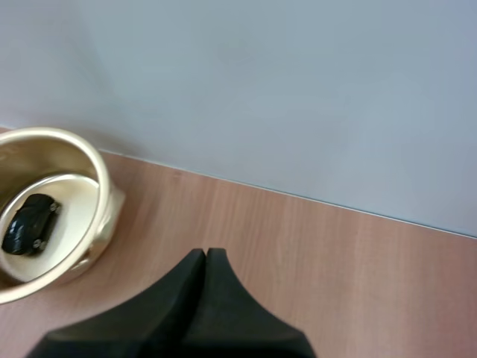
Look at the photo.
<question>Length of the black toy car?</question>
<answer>~6.4cm</answer>
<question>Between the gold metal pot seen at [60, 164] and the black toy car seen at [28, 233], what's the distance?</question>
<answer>~7.9cm</answer>
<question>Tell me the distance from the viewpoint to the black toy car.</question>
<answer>~28.6cm</answer>
